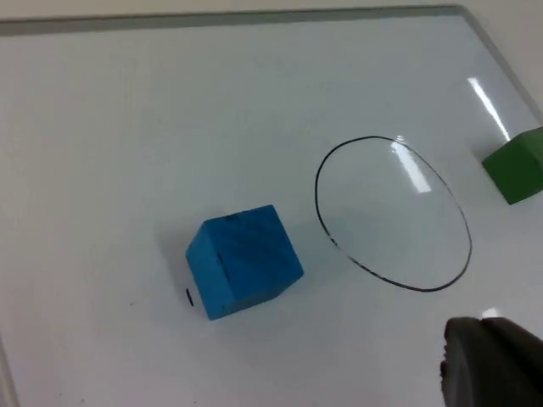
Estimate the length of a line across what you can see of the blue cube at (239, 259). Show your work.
Actual size ≈ 6.7 cm
Opposite edges: (194, 276), (289, 241)
Size in pixels = √((289 - 194)² + (276 - 241)²) = 101 px
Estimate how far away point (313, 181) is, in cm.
42.1
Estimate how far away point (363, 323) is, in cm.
37.2
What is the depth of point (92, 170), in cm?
35.6
